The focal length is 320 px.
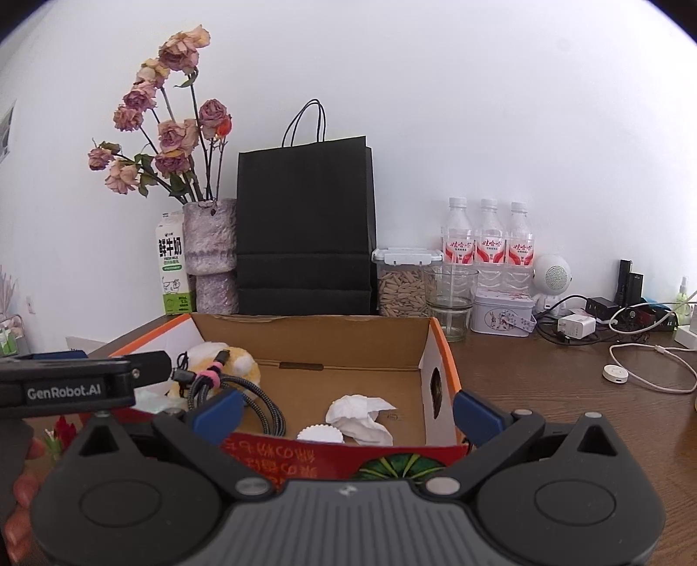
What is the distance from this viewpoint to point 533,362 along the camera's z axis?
403 millimetres

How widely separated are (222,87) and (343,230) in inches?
19.83

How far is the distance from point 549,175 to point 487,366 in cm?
44.0

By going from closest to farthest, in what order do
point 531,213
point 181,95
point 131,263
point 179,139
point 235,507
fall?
point 235,507 → point 179,139 → point 531,213 → point 181,95 → point 131,263

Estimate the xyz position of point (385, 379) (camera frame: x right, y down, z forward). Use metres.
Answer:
(0.043, 0.078, 0.378)

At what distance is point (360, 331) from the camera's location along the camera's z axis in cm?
39.1

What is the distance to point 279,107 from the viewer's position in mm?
593

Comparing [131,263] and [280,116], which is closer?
[280,116]

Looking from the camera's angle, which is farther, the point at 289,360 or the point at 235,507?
the point at 289,360

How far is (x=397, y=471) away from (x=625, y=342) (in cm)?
53.7

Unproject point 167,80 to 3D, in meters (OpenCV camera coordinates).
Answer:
(-0.496, -0.635, 0.603)

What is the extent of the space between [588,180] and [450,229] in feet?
1.165

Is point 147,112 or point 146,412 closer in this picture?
point 146,412

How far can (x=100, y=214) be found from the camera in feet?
2.509

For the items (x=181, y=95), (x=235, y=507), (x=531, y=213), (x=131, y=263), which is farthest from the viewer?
(x=131, y=263)

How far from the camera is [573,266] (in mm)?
571

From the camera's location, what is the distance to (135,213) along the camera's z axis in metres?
0.738

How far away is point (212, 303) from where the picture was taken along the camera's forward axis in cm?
63.5

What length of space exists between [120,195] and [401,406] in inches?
37.29

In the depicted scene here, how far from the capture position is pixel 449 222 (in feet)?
1.872

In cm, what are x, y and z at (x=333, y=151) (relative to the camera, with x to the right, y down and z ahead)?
(-2.7, -27.7, 50.2)

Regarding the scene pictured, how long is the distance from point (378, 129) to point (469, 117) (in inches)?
7.44

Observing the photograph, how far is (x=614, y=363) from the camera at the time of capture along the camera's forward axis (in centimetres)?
36.8
